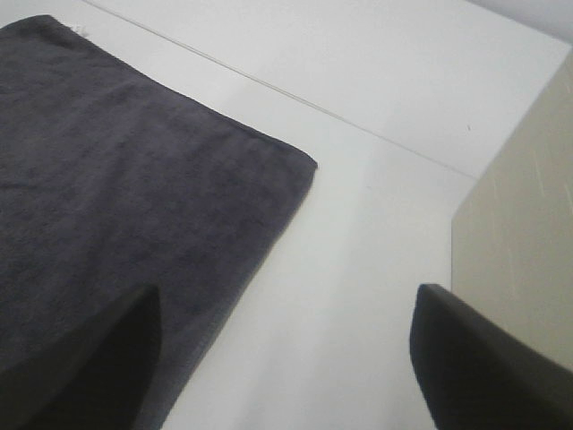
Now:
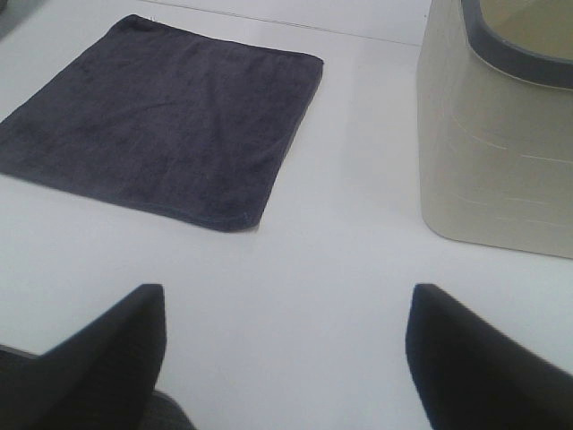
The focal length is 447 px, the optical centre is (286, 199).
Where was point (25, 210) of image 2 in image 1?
out of view
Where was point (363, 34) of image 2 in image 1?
[385, 135]
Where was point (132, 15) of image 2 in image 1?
[47, 16]
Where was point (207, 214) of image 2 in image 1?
out of view
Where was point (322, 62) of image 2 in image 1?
[316, 166]
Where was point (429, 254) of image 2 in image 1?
out of view
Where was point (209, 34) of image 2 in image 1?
[158, 77]
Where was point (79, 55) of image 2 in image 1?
out of view
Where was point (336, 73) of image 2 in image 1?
[333, 191]
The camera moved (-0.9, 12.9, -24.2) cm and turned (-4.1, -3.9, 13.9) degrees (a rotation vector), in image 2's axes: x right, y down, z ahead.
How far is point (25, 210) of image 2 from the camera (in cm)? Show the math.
Same point in image 1: out of view, so can't triangulate
Depth ~ 45.2 cm
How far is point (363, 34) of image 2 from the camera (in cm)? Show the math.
Same point in image 1: (385, 135)
Lens distortion: small
Corrected for the turn = (385, 135) rotated by (4.1, 3.9, -13.9) degrees = (396, 74)
Shift in y = 74 - 34 = 40 px
Pixels from centre = 74 - 199 = -125 px
Depth = (focal length * move down - pixels from centre * move ahead) / shift = (447 * 12.9 - (-125) * (-24.2)) / 40 = (5766.3 - 3025) / 40 = 2741.3 / 40 = 68.5 cm
